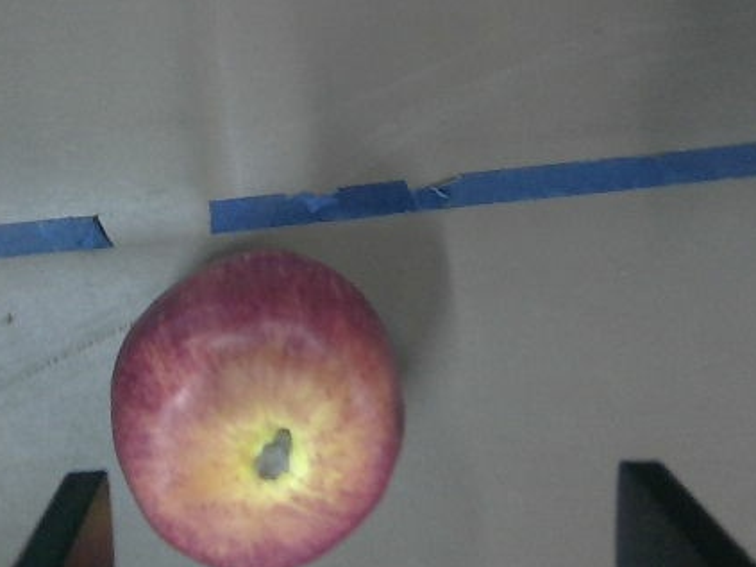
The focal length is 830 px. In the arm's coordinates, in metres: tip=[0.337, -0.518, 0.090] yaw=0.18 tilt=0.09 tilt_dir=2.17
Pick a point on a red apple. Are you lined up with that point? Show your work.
Red apple: pixel (260, 408)
Spot straight below the gripper: (353, 430)
Offset right in the picture ≈ -0.021 m
Offset up in the picture ≈ 0.006 m
Picture right, in the arm's axes = (cos(yaw), sin(yaw)) = (cos(0.18), sin(0.18)) = (0.984, 0.179)
Picture up, in the arm's axes = (-sin(yaw), cos(yaw)) = (-0.179, 0.984)
Move = offset right × picture right + offset up × picture up = -0.021 × (0.984, 0.179) + 0.006 × (-0.179, 0.984) = (-0.022, 0.002) m
Target = tip + move = (0.337, -0.518) + (-0.022, 0.002) = (0.315, -0.516) m
Distance to move = √((-0.022)² + 0.002²) = 0.022 m
Lined up (within 0.02 m)? 0.022 ≥ 0.02, so no
